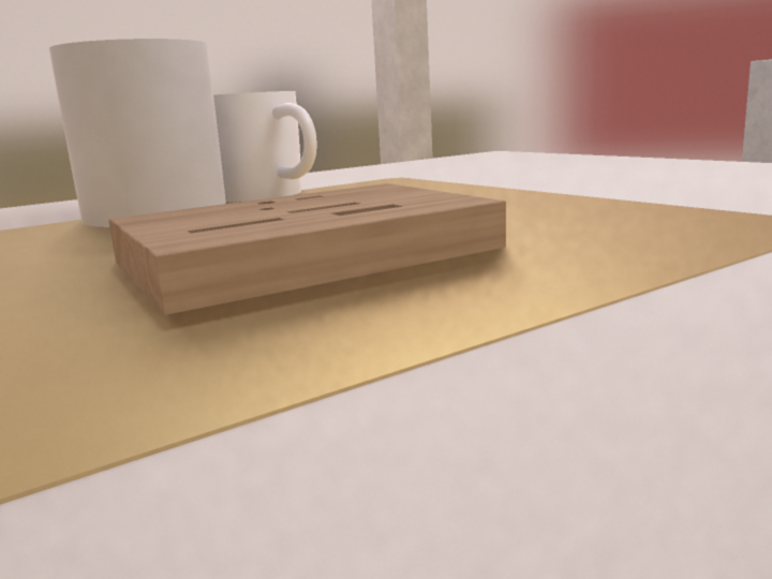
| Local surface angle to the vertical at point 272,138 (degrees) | 1 |
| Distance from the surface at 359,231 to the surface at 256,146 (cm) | 27.4 |
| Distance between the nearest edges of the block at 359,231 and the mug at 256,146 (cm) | 11.9 |
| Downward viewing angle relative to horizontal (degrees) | 16 |
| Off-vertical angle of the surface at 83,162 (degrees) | 0 |
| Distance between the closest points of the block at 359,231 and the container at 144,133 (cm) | 10.5 |
